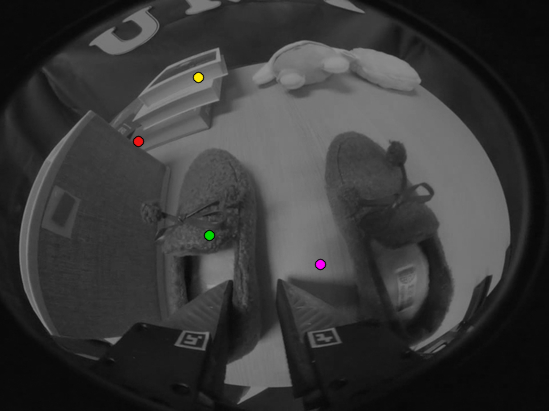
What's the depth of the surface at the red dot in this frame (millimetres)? 270 millimetres
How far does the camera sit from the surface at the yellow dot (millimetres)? 234 millimetres
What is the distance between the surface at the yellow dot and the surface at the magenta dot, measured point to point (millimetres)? 378 millimetres
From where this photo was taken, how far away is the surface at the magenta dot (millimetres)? 180 millimetres
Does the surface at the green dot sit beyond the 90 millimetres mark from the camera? yep
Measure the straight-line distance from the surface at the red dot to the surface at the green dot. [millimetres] 299 millimetres
